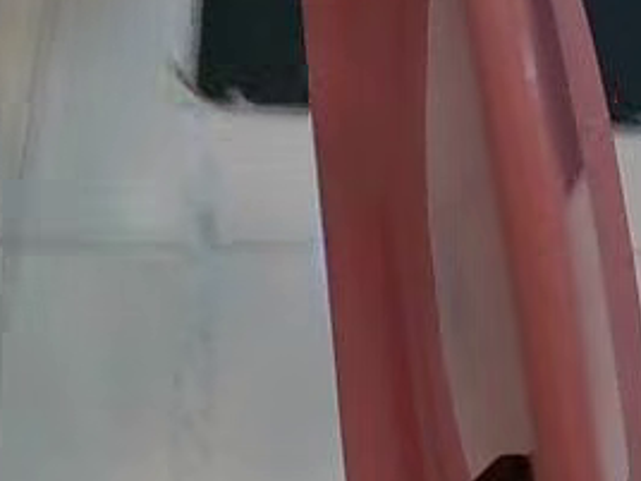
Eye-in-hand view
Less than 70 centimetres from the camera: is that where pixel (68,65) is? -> No
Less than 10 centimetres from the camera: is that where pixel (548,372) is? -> Yes
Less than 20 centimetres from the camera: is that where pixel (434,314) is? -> Yes
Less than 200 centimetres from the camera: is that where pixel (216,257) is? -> Yes
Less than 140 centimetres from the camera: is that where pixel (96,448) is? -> Yes
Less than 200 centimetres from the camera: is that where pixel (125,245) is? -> Yes
